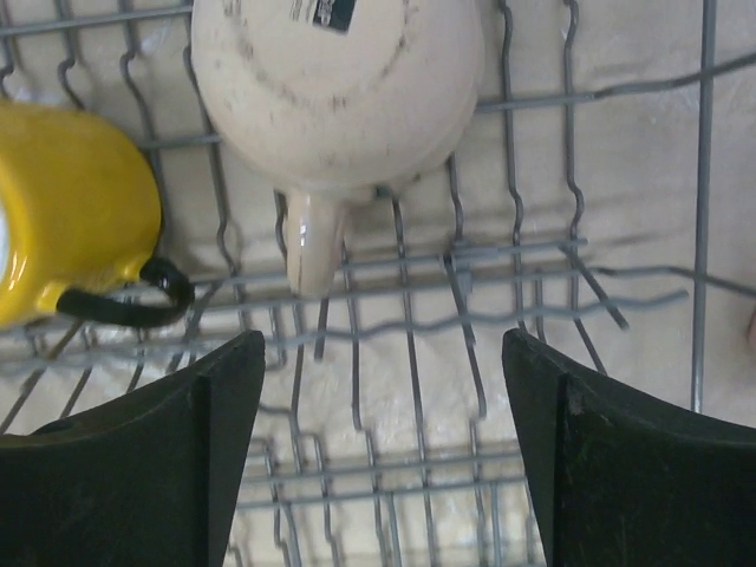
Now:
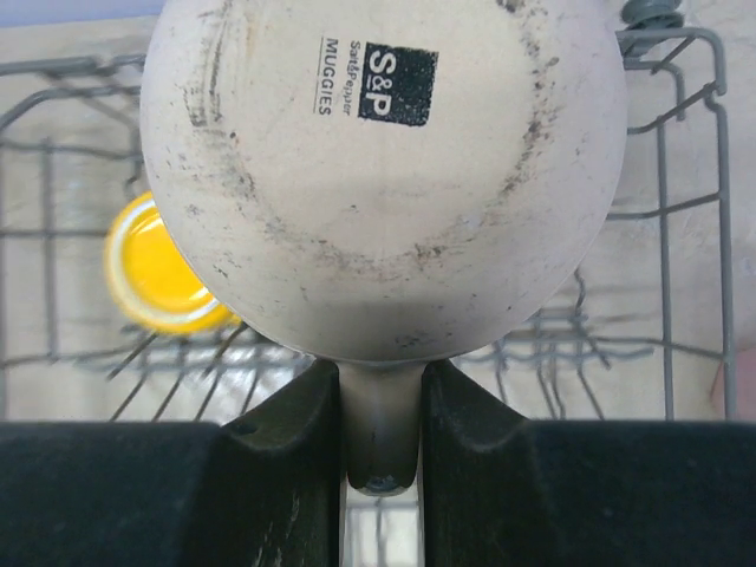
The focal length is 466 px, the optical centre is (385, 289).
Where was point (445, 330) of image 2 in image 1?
moved
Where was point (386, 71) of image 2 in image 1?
out of view
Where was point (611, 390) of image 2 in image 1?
[616, 336]
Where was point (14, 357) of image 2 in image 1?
out of view
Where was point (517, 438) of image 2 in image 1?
on the gripper
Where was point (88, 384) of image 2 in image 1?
out of view
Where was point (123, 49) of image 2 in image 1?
out of view
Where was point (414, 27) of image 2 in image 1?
out of view
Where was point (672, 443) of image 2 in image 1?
on the gripper
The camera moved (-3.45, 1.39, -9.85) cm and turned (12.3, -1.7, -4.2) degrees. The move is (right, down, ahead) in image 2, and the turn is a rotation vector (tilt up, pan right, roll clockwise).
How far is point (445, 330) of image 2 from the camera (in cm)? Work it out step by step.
Same point in image 1: it moved, so can't triangulate
Depth by eye ≈ 8.8 cm
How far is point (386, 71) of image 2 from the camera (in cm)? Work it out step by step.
Same point in image 1: out of view, so can't triangulate
Depth by eye ≈ 7.5 cm
